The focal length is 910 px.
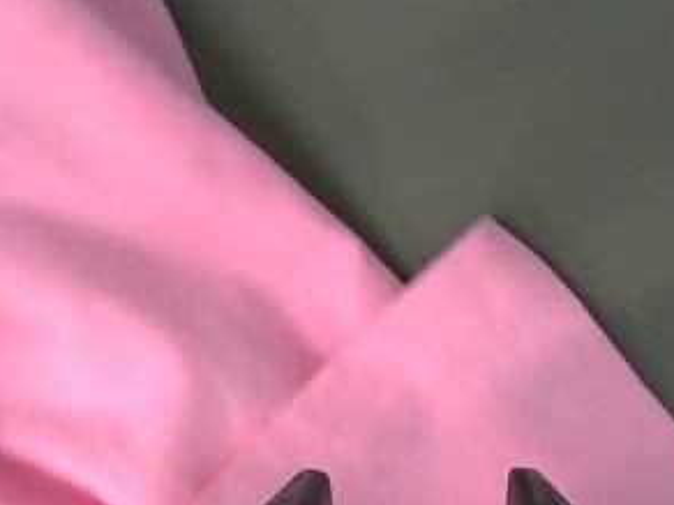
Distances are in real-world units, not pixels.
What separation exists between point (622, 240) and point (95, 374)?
0.399 ft

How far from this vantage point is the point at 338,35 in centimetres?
21.5

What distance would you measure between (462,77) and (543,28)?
0.020 m

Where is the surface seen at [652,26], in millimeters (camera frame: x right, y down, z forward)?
(68, -48, 194)

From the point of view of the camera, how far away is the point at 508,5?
0.203 m

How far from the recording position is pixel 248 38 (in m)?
0.222

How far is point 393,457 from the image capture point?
206 millimetres

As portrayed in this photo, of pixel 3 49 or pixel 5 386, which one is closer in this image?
pixel 3 49

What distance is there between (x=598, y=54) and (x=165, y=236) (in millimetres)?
103

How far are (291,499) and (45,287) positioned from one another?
0.347 ft

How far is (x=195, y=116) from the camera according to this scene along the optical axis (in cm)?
20.5

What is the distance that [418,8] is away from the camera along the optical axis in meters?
0.209

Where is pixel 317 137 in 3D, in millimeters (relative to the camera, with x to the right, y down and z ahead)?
(-4, -26, 219)

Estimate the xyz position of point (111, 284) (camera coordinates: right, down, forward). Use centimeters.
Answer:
(-4.9, 0.8, 20.6)

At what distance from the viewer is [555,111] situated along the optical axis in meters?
0.202

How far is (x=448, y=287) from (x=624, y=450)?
0.055m

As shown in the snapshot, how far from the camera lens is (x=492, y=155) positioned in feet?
0.678

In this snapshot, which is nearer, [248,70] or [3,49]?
[3,49]

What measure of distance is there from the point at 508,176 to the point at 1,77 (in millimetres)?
108

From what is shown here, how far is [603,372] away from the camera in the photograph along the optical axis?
0.200 m
